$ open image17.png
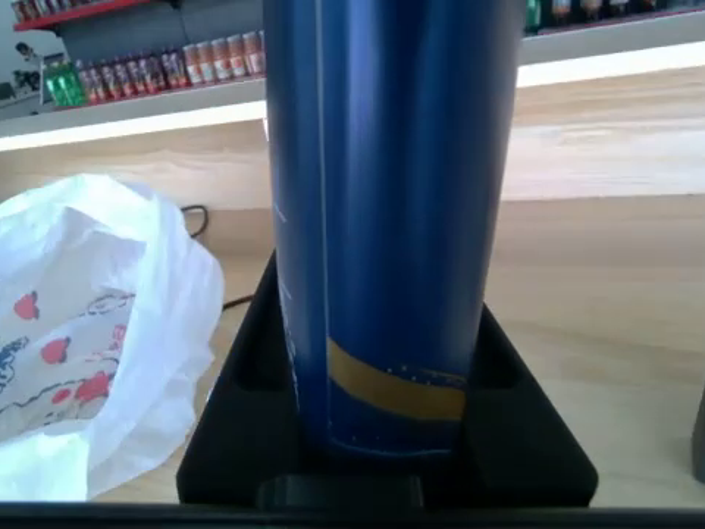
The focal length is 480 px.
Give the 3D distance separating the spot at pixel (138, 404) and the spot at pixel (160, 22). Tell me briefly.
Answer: approx 2626 mm
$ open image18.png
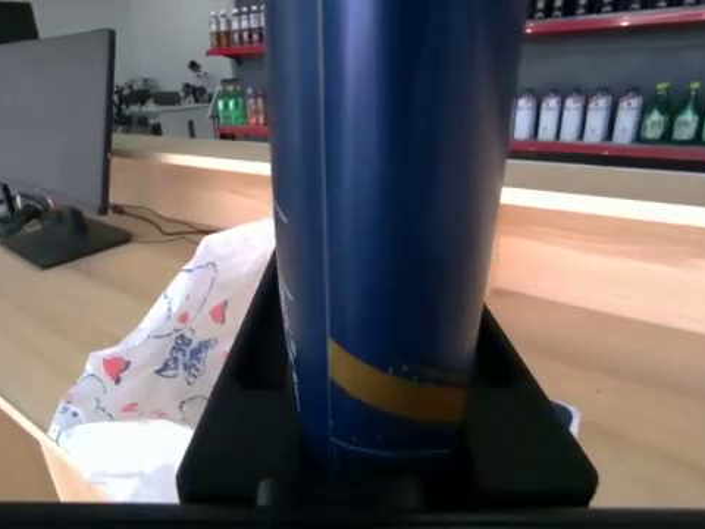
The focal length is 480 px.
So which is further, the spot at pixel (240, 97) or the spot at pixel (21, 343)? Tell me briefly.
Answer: The spot at pixel (240, 97) is the farther one.
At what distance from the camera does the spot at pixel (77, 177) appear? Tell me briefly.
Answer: The depth is 799 mm.
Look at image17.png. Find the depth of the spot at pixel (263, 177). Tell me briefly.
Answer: The spot at pixel (263, 177) sits about 682 mm away.
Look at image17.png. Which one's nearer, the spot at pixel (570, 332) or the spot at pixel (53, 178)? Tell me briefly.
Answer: The spot at pixel (570, 332) is nearer.
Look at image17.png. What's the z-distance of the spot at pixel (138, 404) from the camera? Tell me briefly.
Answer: Roughly 284 mm from the viewpoint.
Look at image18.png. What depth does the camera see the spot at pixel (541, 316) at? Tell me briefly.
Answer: Estimated at 633 mm.
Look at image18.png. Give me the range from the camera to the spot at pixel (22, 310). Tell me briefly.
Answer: About 661 mm.
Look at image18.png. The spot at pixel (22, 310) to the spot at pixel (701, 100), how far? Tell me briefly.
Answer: Around 2193 mm, point to point.
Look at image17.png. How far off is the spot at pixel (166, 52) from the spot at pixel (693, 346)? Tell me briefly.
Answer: ~2530 mm
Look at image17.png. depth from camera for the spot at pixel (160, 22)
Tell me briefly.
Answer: It's about 2387 mm away.
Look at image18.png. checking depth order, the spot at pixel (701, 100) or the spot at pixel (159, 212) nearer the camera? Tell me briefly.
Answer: It's the spot at pixel (159, 212).
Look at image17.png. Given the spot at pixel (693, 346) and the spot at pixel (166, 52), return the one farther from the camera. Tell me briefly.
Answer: The spot at pixel (166, 52) lies farther out.
